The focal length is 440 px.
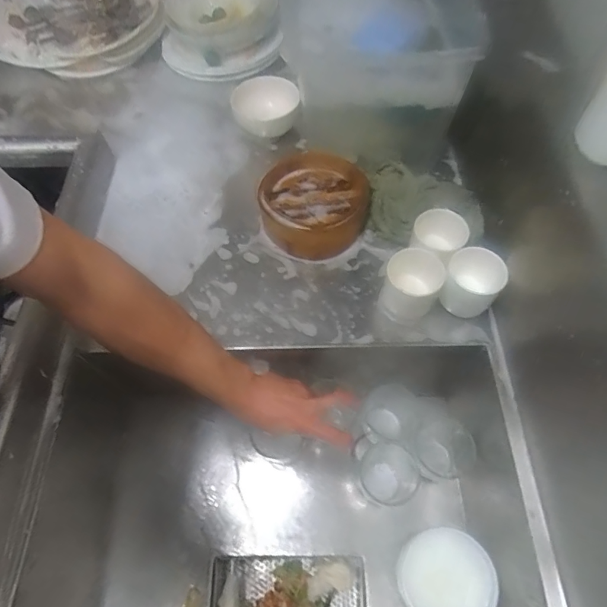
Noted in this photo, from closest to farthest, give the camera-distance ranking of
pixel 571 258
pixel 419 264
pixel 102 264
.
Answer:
pixel 102 264, pixel 571 258, pixel 419 264

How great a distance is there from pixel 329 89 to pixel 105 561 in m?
0.72

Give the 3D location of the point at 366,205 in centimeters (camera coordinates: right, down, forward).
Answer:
(8.7, -13.5, 61.2)

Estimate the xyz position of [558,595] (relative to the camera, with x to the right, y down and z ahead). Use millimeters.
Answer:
(241, 276, 419)

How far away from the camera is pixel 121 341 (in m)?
0.44

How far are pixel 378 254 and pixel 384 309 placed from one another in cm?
8.7

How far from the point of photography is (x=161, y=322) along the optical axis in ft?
1.46

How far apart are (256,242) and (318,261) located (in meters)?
0.09

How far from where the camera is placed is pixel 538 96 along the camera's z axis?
487 millimetres

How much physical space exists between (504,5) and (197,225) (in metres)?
0.51

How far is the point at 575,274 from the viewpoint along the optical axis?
46.8 cm

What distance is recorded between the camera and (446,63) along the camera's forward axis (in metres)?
0.54

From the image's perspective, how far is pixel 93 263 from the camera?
0.39 metres

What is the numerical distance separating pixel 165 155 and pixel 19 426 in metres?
0.46

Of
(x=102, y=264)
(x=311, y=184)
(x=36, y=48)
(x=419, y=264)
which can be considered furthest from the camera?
(x=36, y=48)

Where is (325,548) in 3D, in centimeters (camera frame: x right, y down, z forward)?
(3.1, 33.9, 61.5)

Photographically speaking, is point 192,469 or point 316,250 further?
point 192,469

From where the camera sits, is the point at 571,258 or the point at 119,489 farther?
the point at 119,489

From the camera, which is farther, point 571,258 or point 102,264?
point 571,258

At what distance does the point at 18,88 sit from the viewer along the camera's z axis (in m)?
0.82

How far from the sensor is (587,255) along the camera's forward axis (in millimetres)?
448

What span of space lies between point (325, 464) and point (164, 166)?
0.58m

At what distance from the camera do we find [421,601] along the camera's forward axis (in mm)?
544
